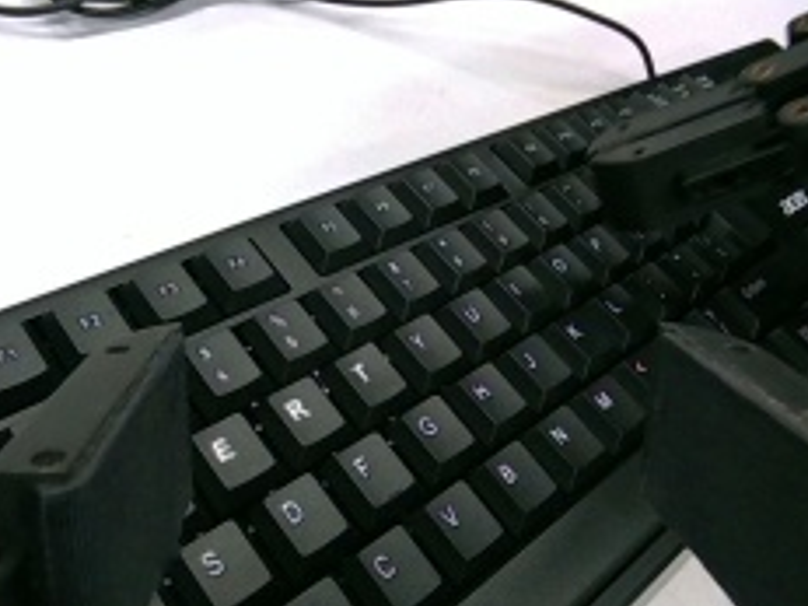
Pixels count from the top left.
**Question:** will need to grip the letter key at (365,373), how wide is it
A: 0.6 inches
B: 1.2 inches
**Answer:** A

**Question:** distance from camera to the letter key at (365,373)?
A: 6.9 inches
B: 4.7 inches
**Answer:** A

